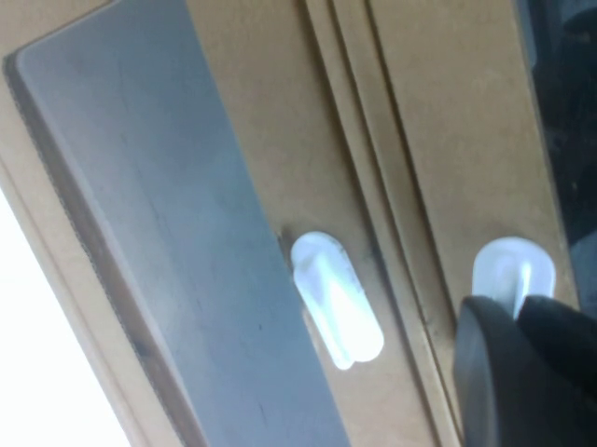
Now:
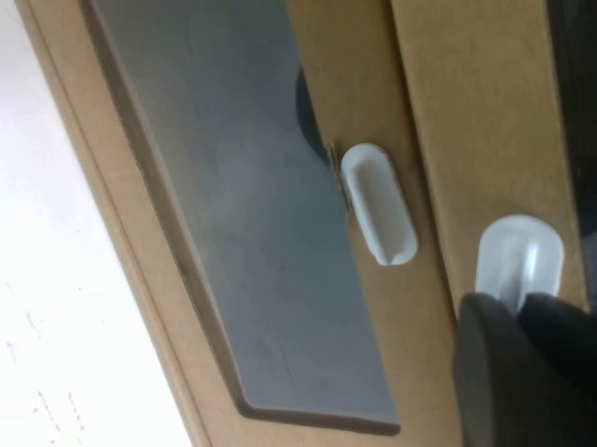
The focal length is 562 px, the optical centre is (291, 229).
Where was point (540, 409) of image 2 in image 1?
on the gripper
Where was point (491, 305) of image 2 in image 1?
on the gripper
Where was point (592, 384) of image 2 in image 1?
on the gripper
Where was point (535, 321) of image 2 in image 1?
on the gripper
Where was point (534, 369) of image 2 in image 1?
on the gripper
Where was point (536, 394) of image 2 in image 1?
on the gripper
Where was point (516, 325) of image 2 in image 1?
on the gripper
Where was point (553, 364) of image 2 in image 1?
on the gripper
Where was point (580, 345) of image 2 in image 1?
on the gripper
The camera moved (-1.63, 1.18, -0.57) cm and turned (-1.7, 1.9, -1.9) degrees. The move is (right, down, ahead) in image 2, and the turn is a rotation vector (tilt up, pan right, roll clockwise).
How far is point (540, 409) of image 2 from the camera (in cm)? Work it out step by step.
Match in image 1: it moves with the camera, so can't triangulate
Depth by eye: about 7.3 cm
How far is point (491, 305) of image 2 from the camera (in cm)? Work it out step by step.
Match in image 1: it moves with the camera, so can't triangulate
Depth by eye: about 10.8 cm
